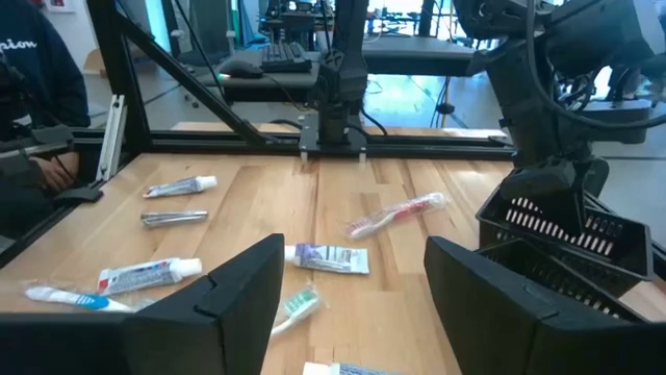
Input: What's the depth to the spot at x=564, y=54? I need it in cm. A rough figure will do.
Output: 30 cm
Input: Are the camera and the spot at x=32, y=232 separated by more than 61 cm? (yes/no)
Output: no
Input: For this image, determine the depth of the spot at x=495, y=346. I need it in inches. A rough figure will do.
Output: 3 in
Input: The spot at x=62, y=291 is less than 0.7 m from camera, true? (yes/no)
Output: yes
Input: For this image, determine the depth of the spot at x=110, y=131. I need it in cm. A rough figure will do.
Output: 56 cm
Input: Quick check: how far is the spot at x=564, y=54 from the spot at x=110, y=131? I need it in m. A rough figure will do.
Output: 0.63 m
